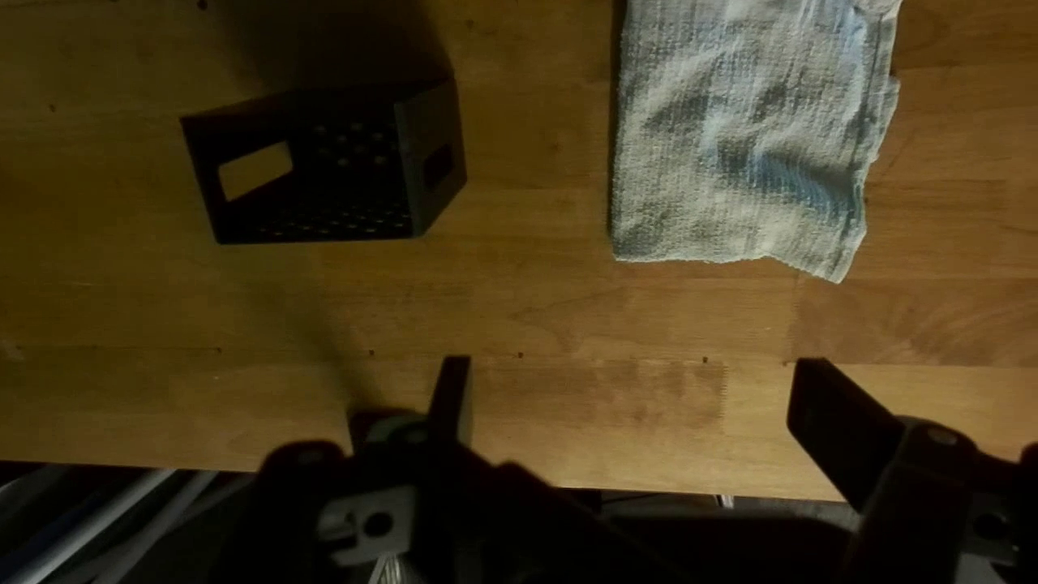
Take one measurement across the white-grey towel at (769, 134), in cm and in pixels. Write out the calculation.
Physical span: about 17.7 cm
Endpoints: (617, 125), (881, 141)
Span in the image = sqrt((881 - 617)^2 + (141 - 125)^2) = 264 px
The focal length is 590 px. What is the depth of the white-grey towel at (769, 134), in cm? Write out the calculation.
Depth = focal length * physical span / span in the image = 590 * 17.7 / 264 = 39.6 cm
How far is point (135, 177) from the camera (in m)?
0.51
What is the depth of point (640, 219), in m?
0.45
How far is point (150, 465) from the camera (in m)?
0.66
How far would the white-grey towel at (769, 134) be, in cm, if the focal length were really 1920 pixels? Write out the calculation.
Depth = focal length * physical span / span in the image = 1920 * 17.7 / 264 = 128.7 cm
